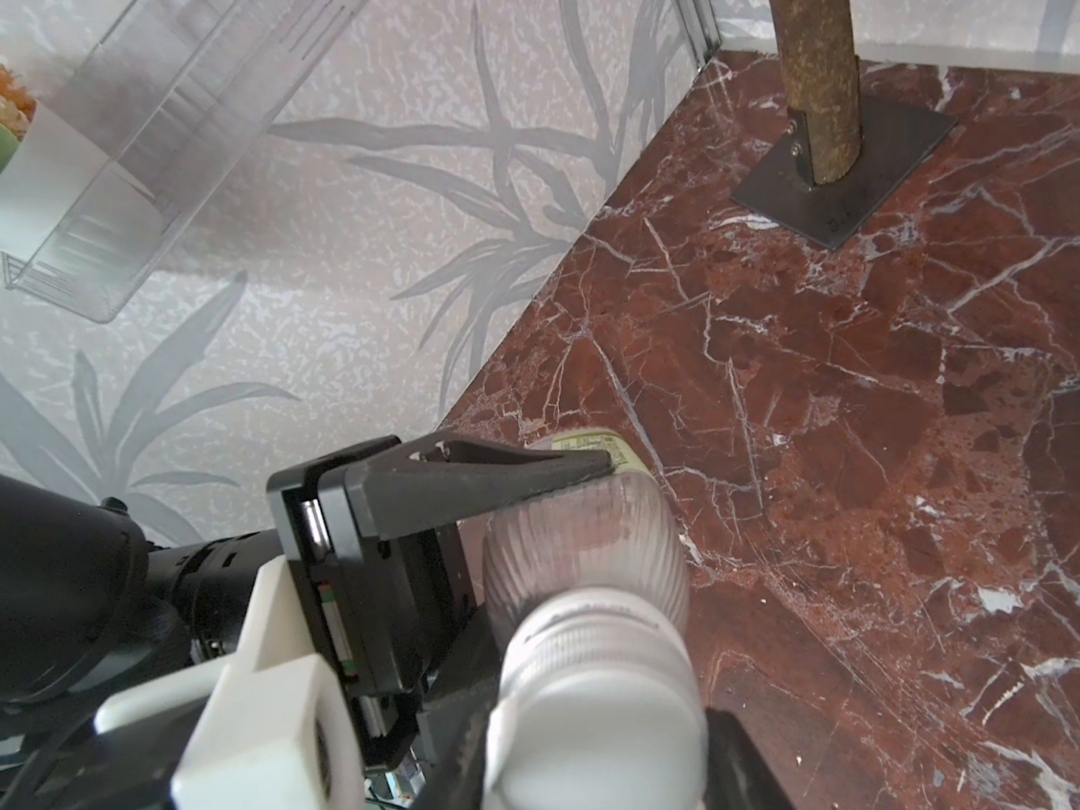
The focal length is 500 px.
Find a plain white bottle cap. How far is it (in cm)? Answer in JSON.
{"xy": [594, 771], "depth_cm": 8.1}
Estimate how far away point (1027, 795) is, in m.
0.28
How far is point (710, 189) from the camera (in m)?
0.56
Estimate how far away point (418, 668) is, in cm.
16.8
